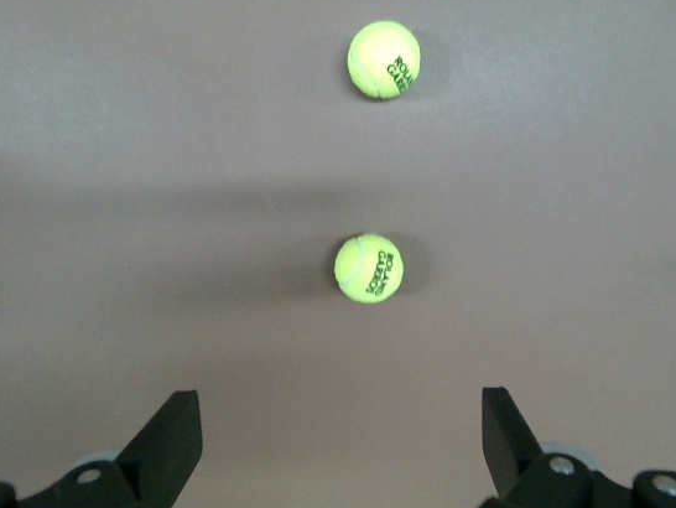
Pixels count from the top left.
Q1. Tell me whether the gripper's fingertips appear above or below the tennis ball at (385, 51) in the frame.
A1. Below.

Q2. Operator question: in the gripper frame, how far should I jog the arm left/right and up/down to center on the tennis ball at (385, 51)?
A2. 2.4 centimetres right, 18.1 centimetres up.

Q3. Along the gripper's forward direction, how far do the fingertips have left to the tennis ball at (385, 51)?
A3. 28.1 centimetres.

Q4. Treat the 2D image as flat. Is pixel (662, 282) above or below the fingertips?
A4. Above.

